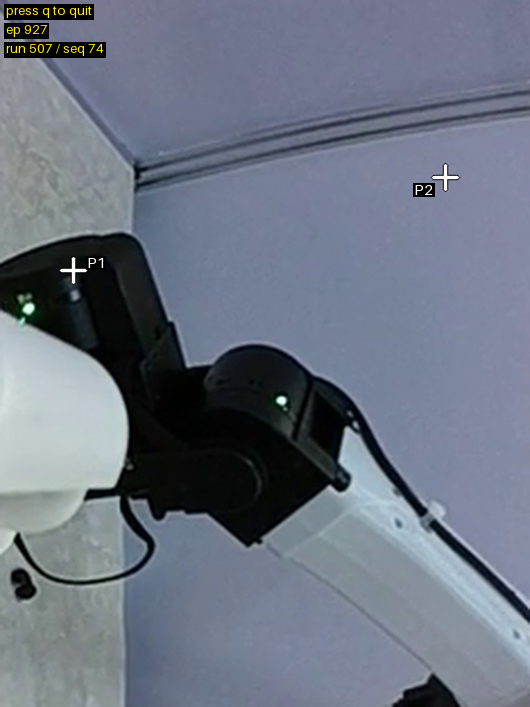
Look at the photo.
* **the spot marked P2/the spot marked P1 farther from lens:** The spot marked P2.
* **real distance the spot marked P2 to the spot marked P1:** 70 cm.
